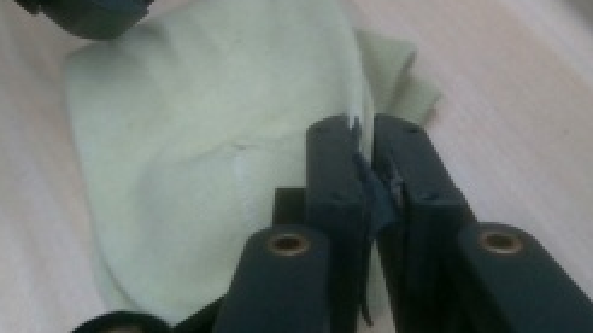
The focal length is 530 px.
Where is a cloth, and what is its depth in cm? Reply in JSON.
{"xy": [198, 95], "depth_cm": 15.8}
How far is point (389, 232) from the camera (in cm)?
8.2
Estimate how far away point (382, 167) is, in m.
0.090
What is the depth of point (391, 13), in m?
0.170
